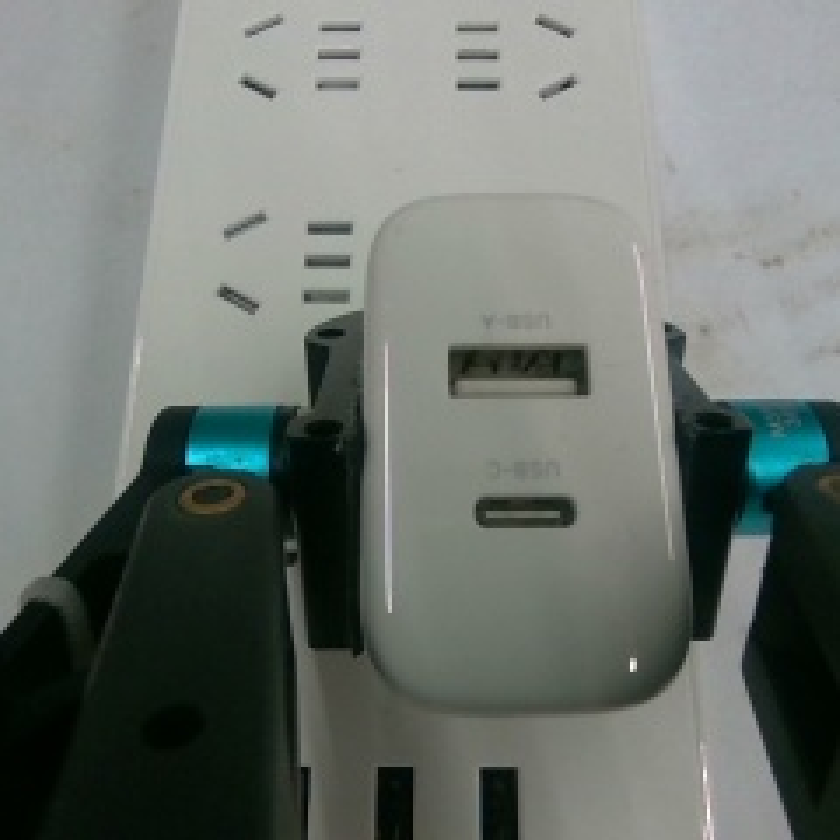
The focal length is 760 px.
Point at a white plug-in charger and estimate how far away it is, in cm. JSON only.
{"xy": [523, 512], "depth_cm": 8.3}
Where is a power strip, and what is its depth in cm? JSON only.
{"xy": [358, 106], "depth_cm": 13.4}
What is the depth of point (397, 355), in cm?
8.8
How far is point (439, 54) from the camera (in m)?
0.14
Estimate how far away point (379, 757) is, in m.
0.10
